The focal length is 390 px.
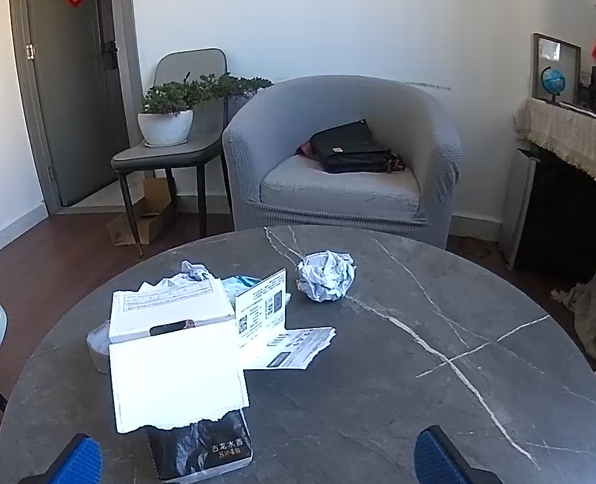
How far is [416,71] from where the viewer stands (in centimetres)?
147.1

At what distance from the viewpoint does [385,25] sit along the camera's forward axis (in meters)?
1.410

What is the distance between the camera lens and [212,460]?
0.572 ft

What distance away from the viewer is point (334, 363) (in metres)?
0.271

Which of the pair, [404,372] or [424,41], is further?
[424,41]

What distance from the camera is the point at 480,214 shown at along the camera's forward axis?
65.20 inches

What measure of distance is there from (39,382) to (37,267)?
161.6 cm

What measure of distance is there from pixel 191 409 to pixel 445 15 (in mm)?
1696

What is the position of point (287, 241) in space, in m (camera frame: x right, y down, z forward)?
(-0.012, -0.001, 0.449)

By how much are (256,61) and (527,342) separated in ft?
5.232

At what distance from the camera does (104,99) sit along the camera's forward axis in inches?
96.54

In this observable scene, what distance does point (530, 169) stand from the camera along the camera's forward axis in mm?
1284

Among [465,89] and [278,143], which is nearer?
[278,143]

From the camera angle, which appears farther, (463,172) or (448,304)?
(463,172)

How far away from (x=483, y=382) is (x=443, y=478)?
202 millimetres

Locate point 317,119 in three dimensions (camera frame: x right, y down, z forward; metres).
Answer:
(0.084, -0.487, 1.493)

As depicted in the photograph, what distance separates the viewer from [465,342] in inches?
11.47

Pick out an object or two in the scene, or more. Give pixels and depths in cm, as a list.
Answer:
- carton (181,375): 19.2 cm
- paper ball (327,276): 32.7 cm
